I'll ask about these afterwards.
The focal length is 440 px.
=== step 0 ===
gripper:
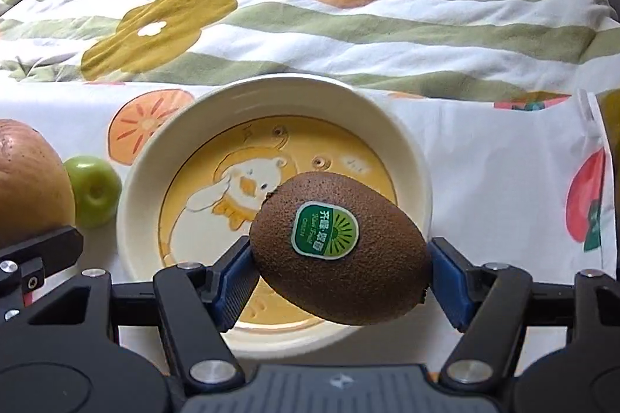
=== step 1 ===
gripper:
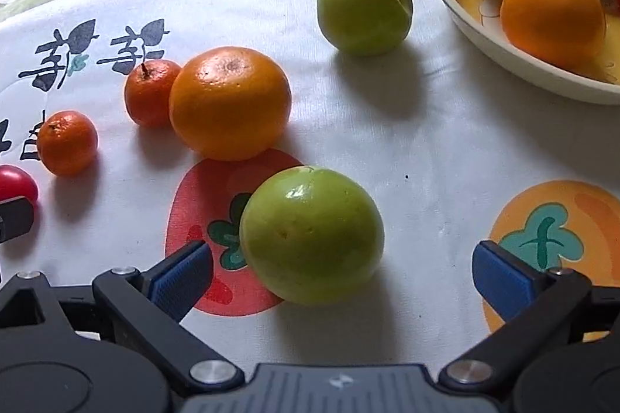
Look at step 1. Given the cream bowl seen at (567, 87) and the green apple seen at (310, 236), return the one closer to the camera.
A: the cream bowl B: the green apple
B
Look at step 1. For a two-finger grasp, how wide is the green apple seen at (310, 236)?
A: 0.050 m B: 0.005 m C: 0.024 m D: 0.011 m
A
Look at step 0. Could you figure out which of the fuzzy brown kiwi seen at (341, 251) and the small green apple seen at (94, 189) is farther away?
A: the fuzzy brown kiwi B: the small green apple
B
